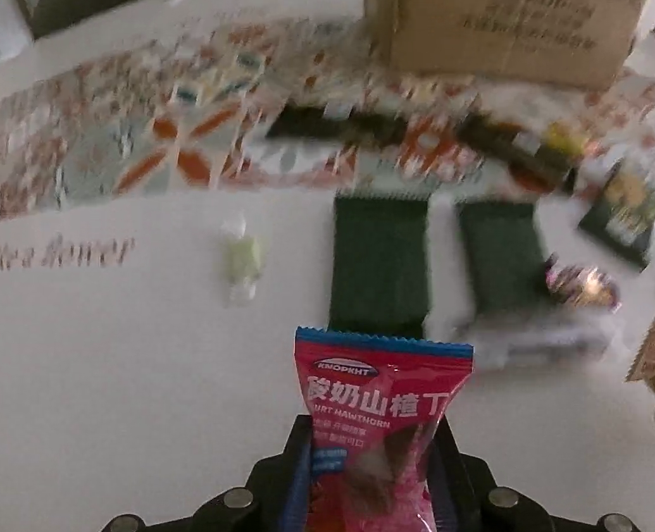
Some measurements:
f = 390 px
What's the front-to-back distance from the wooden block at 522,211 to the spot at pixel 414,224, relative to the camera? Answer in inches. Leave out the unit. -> Wooden block not found.
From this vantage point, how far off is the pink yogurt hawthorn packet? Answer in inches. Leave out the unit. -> 3.8
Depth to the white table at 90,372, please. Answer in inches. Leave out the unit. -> 7.2
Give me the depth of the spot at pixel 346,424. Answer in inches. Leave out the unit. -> 3.8
